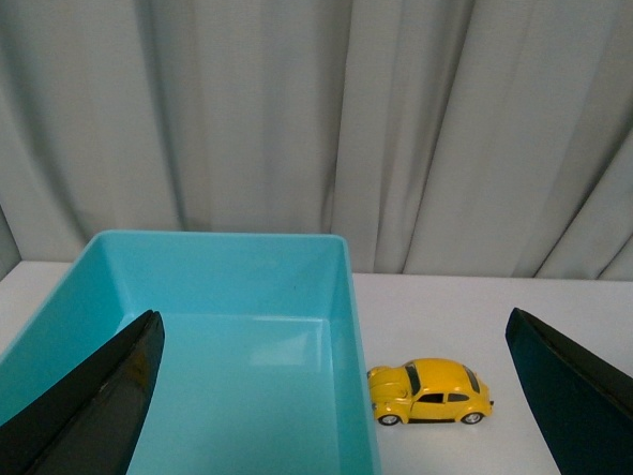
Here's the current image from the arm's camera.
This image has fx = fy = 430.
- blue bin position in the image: (349, 315)
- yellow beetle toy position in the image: (430, 392)
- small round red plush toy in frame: no
